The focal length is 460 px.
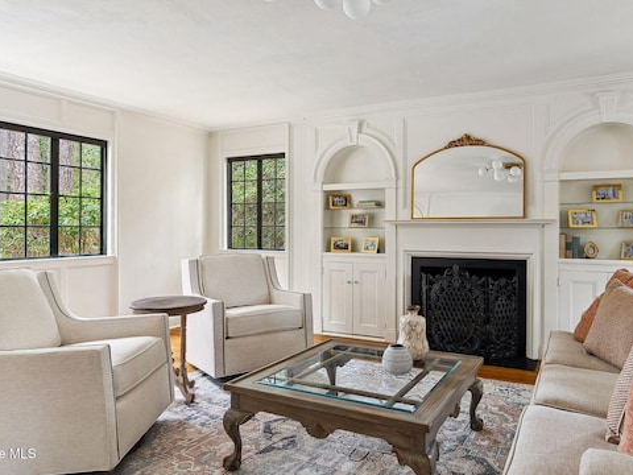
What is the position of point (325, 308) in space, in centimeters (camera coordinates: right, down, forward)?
(10, 76, 498)

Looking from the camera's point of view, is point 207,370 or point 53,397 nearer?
point 53,397

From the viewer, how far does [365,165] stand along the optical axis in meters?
4.98

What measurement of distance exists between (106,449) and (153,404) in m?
0.42

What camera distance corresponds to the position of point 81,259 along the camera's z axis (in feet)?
14.9

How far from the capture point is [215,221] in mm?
5838

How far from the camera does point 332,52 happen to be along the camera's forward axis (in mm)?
3266

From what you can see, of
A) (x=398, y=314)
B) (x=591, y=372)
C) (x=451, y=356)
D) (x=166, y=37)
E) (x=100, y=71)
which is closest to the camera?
(x=591, y=372)

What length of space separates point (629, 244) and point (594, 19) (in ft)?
6.54

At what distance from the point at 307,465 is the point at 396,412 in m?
0.67

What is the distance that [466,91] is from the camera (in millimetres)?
4065

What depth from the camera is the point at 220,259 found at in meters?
4.08

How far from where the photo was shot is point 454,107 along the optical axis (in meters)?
4.24

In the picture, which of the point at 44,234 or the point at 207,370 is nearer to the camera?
the point at 207,370

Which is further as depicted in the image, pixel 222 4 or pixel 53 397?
pixel 222 4

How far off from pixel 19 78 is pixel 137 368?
2.97 meters

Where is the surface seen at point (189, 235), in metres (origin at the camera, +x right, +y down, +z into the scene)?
(-1.50, -0.02, 5.61)

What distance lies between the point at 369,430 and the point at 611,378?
1135mm

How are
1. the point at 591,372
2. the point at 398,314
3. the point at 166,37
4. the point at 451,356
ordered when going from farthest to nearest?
1. the point at 398,314
2. the point at 166,37
3. the point at 451,356
4. the point at 591,372

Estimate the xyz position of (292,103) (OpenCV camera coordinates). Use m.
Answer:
(-0.23, -1.33, 4.61)

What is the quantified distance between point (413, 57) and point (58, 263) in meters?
3.56

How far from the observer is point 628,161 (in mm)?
3711

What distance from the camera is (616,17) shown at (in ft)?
8.45
